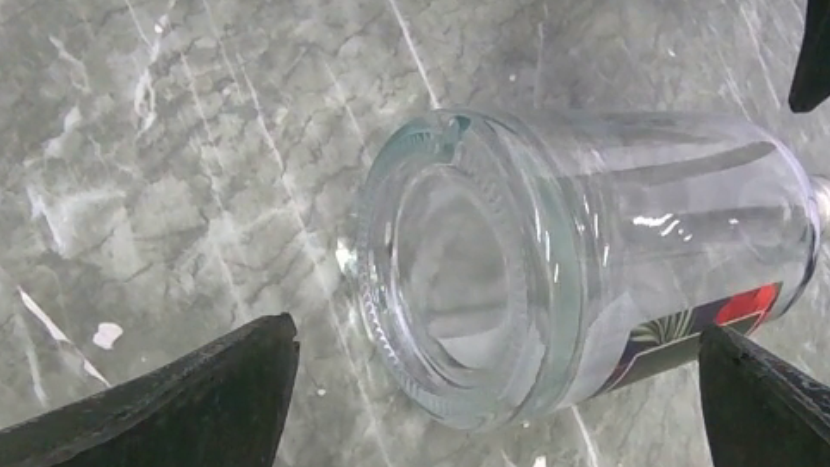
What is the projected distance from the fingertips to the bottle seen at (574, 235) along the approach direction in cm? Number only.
4

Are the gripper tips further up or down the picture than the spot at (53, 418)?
up

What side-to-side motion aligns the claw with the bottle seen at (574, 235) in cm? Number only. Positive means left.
-2

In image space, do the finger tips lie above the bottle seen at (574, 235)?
no

